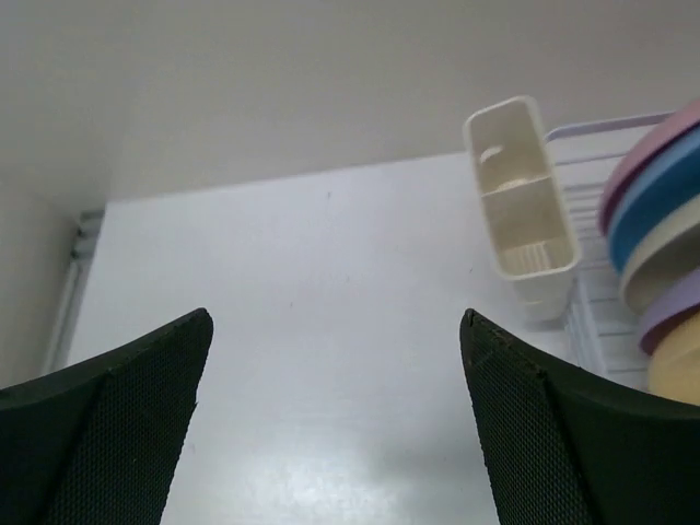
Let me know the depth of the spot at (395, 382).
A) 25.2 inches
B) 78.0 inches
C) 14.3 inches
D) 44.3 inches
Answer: C
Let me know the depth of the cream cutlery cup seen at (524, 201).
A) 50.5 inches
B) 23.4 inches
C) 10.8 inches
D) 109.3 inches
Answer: C
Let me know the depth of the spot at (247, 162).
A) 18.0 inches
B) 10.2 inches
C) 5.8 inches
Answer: A
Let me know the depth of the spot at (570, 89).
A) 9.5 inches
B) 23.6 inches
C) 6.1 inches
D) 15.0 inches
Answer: D
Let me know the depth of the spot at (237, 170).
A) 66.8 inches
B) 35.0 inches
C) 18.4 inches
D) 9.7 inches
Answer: C
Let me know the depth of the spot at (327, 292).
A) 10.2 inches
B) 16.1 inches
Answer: B
